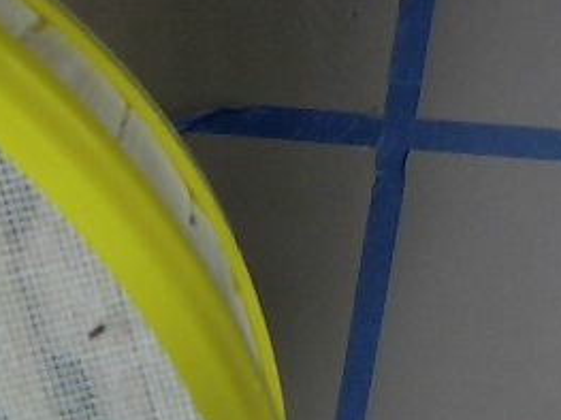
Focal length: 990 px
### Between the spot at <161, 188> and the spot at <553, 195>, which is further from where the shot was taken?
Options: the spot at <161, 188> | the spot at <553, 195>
the spot at <553, 195>

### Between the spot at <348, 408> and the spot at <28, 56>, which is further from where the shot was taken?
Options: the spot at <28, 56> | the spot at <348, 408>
the spot at <348, 408>

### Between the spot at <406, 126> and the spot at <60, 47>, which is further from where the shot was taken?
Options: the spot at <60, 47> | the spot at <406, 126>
the spot at <406, 126>

